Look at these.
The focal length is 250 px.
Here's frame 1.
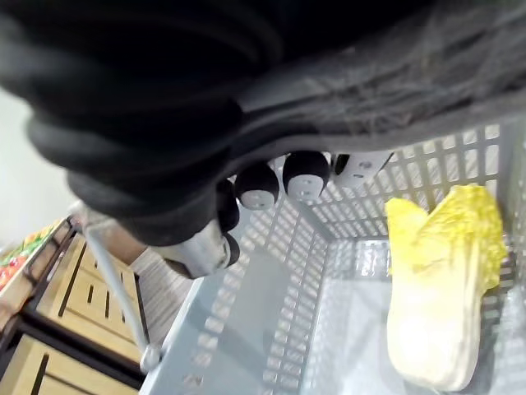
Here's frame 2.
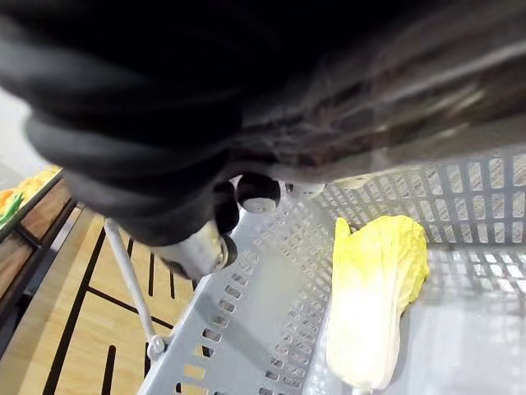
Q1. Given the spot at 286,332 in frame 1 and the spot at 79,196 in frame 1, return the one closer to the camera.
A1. The spot at 79,196 in frame 1, it seems.

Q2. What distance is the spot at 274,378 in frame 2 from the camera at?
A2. Approximately 24.2 cm.

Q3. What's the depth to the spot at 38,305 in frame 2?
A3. Close to 43.8 cm.

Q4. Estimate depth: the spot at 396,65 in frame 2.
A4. Roughly 4.9 cm from the viewpoint.

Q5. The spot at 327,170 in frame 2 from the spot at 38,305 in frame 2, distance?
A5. About 57.6 cm.

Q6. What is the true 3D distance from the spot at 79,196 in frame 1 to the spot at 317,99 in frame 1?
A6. ~6.9 cm

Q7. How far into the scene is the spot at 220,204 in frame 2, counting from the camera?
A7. The camera is 9.6 cm from the spot at 220,204 in frame 2.

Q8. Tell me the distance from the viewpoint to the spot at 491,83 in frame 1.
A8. Maybe 5.7 cm.

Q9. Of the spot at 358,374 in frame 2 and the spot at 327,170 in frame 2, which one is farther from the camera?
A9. That's the spot at 358,374 in frame 2.

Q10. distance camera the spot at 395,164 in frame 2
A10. Depth: 6.6 cm.

